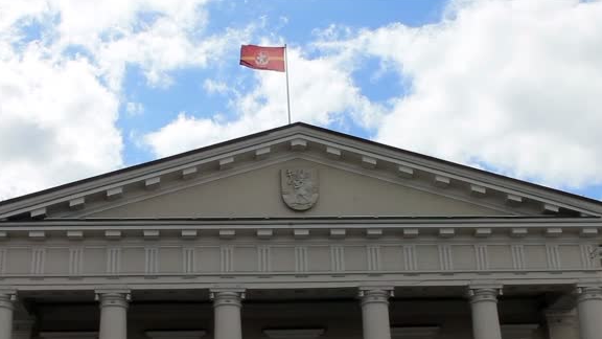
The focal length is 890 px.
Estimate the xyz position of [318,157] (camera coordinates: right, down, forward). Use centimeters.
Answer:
(46, -32, 2383)

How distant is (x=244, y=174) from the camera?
77.0 ft

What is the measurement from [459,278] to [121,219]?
857cm

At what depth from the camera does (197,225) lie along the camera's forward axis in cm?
2198

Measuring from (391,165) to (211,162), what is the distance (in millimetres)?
4745

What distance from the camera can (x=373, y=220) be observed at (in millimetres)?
22415

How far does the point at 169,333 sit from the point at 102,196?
4.30 meters

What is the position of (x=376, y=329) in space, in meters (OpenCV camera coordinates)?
(1.85, 3.89, 21.73)

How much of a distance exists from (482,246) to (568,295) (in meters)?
2.82

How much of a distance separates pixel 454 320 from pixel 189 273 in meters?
7.90

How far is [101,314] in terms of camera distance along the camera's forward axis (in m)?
21.4

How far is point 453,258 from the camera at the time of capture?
2268 centimetres

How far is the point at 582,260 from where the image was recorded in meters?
22.9

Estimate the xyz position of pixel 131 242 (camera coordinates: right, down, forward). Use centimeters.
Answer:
(-422, 181, 2209)

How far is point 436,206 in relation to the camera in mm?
23616

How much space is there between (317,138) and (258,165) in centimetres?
171

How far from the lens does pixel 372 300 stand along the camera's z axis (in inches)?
867

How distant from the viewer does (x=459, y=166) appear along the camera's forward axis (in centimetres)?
2350
